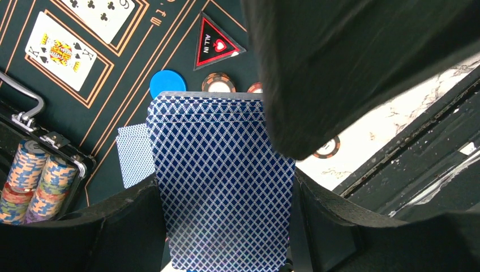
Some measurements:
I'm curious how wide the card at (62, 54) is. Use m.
about 0.089 m

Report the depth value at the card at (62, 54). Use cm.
about 32.9 cm

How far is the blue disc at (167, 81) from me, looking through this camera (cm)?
about 31.9 cm

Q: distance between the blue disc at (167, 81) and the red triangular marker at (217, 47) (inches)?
about 3.1 in

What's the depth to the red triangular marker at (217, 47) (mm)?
about 298 mm

